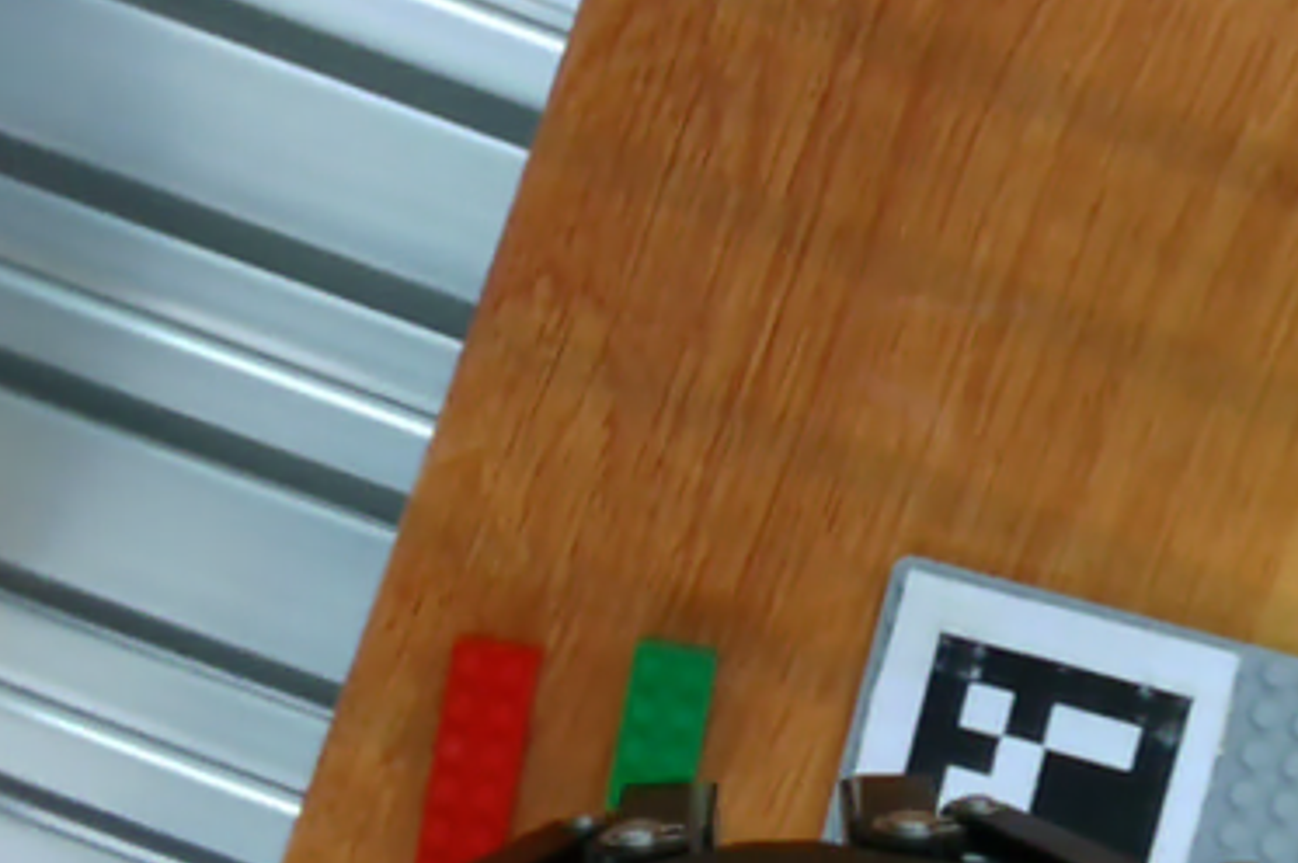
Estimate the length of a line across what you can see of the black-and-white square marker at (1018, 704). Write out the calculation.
Physical size ≈ 6.7 cm
Opposite edges: (877, 660), (1209, 764)
Size in pixels = √((1209 - 877)² + (764 - 660)²) = 348 px
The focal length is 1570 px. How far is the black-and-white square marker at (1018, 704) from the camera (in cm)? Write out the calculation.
Distance = focal length × physical size / size in pixels = 1570 × 6.7 / 348 = 30.2 cm
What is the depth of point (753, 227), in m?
0.30
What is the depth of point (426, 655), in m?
0.31
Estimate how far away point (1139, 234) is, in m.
0.30
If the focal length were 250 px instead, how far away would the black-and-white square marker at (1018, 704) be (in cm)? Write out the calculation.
Distance = focal length × physical size / size in pixels = 250 × 6.7 / 348 = 4.8 cm
